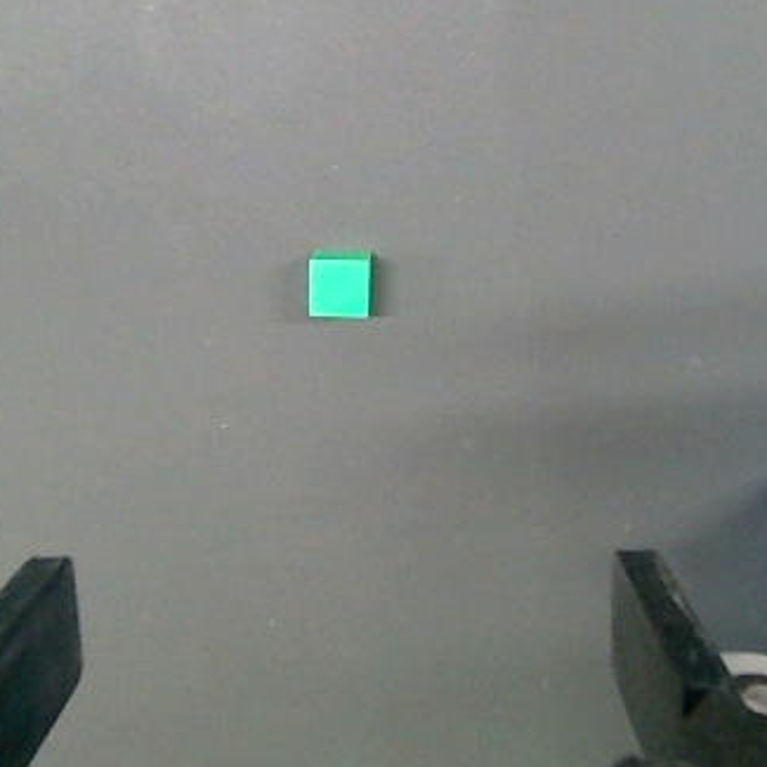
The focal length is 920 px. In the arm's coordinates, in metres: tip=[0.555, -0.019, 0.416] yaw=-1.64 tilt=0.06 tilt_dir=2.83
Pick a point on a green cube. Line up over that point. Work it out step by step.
Green cube: pixel (338, 272)
Going straight down, the gripper lands at: (400, 269)
Gap right in the image ≈ -0.037 m
Gap up in the image ≈ 0.001 m
Image right, in the arm's axes = (cos(yaw), sin(yaw)) = (cos(-1.64), sin(-1.64)) = (-0.069, -0.998)
Image up, in the arm's axes = (-sin(yaw), cos(yaw)) = (0.998, -0.069)
Move = gap right × image right + gap up × image up = -0.037 × (-0.069, -0.998) + 0.001 × (0.998, -0.069) = (0.004, 0.037) m
Goal = tip + move = (0.555, -0.019) + (0.004, 0.037) = (0.559, 0.018) m
Distance to move = √(0.004² + 0.037²) = 0.037 m
Lined up to begin with (within 0.02 m)? 0.037 ≥ 0.02, so no
